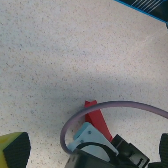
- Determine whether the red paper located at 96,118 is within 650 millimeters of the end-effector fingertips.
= Yes.
